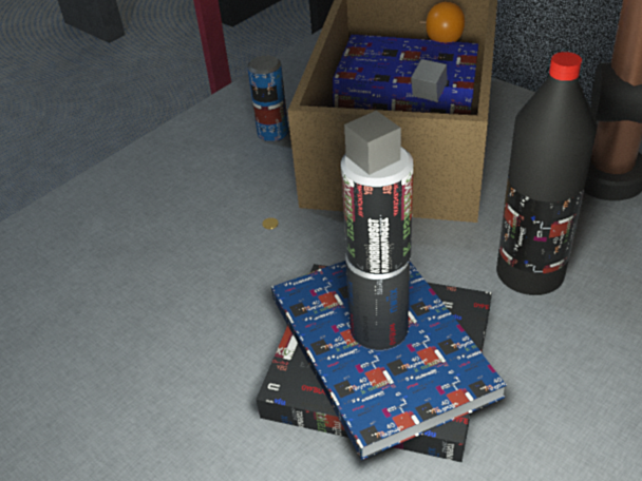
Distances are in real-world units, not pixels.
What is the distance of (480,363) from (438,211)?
30.9cm

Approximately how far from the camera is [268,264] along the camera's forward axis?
3.416 feet

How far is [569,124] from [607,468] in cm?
36.1

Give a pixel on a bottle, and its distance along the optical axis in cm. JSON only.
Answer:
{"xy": [546, 180], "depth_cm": 84.3}

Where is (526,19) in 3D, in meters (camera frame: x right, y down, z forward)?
(0.431, -0.465, 1.598)

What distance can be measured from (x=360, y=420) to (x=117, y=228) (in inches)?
20.58

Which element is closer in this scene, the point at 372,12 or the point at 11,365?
the point at 11,365

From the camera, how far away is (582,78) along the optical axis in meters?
1.59

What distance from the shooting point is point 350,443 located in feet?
2.71

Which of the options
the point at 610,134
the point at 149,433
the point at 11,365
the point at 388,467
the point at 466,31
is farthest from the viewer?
the point at 466,31

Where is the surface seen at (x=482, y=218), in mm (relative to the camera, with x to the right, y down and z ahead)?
(229, -31, 1080)

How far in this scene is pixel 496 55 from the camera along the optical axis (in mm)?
1700

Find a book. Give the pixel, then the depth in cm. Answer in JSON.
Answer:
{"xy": [394, 377], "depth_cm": 81.4}

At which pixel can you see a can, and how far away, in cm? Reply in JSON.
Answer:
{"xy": [268, 98], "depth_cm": 119.3}

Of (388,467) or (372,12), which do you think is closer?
(388,467)

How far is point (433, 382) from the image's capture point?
80.5 centimetres

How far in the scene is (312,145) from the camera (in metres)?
1.04

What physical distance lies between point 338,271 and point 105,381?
12.24 inches

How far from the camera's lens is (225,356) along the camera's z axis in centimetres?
92.8

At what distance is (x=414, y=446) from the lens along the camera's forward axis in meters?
0.81

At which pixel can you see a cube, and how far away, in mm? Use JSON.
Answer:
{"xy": [429, 80], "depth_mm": 1067}
